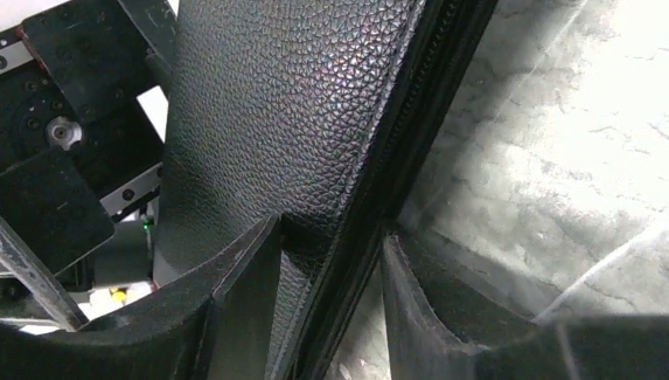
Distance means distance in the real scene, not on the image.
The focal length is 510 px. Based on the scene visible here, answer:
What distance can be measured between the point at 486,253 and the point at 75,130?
19.1cm

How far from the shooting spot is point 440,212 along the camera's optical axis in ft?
0.445

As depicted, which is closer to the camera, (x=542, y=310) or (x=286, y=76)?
(x=542, y=310)

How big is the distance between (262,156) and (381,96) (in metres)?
0.061

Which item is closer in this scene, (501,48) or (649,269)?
(649,269)

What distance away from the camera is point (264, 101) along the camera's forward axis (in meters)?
0.150

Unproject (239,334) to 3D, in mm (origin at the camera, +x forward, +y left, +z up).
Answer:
(95, 17, -27)

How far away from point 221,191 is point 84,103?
0.092 metres

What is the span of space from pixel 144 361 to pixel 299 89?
9.3 centimetres

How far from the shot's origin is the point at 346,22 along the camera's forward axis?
10.7 centimetres

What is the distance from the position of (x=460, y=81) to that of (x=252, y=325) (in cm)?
6.9

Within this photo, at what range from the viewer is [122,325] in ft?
0.237

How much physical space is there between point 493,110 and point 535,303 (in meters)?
0.044

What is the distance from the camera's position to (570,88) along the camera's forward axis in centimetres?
9.8

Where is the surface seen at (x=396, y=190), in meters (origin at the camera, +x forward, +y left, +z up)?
(0.127, -0.016, 0.000)

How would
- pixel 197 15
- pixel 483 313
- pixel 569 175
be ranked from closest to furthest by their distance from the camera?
1. pixel 483 313
2. pixel 569 175
3. pixel 197 15

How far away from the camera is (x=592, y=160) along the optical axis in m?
0.095

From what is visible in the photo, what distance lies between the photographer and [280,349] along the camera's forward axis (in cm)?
16.6

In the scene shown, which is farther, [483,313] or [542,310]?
[542,310]

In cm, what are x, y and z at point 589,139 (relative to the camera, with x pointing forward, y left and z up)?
(9.5, -4.9, 1.0)

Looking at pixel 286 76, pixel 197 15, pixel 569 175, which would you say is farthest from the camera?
pixel 197 15

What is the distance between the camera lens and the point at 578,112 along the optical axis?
0.096 m

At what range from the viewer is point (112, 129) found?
0.237 metres
